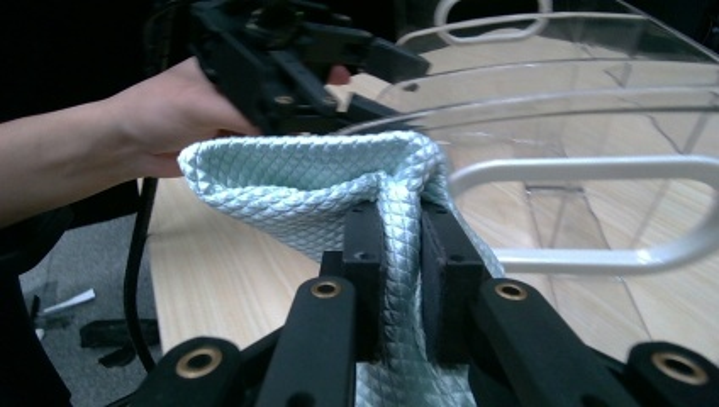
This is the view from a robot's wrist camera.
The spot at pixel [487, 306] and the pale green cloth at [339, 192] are 5.5 centimetres apart.
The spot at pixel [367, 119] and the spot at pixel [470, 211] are 14.6 centimetres apart.
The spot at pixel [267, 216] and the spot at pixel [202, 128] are 11.7 centimetres apart.
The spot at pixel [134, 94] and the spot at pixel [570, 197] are 30.2 centimetres apart.
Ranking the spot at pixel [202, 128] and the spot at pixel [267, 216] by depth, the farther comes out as the spot at pixel [202, 128].
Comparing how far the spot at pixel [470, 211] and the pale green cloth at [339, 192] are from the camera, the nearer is the pale green cloth at [339, 192].
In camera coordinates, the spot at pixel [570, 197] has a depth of 27.9 centimetres.
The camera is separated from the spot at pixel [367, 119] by 16.7 centimetres.
